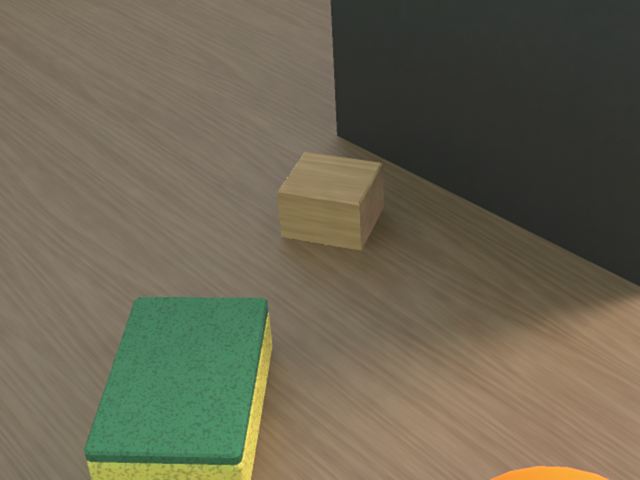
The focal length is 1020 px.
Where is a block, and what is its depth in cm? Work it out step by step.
Location: (331, 200)
Endpoints: (323, 244), (337, 157)
Size in pixels = sqrt((337 - 323)^2 + (244 - 157)^2) = 88 px
Physical size: about 4.7 cm
Depth = focal length * physical size / size in pixels = 1020 * 4.7 / 88 = 54.5 cm
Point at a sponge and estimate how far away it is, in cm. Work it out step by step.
Location: (184, 391)
Endpoints: (104, 388), (265, 388)
Size in pixels = 265 - 104 = 161 px
Physical size: about 6.6 cm
Depth = focal length * physical size / size in pixels = 1020 * 6.6 / 161 = 41.8 cm
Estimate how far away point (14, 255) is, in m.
0.526
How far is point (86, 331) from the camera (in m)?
0.475
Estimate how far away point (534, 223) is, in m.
0.515
